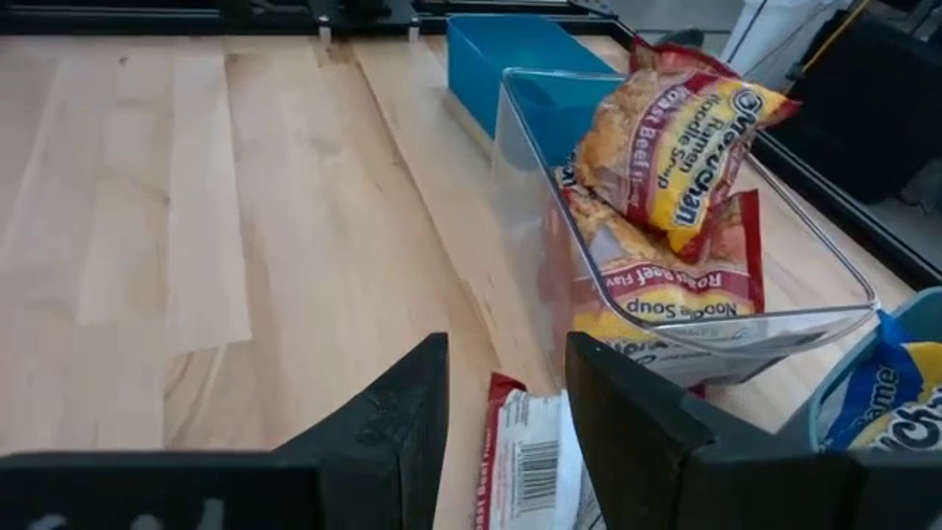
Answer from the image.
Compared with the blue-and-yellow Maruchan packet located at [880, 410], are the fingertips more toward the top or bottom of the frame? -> Top
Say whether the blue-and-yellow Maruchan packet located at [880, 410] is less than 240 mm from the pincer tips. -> Yes
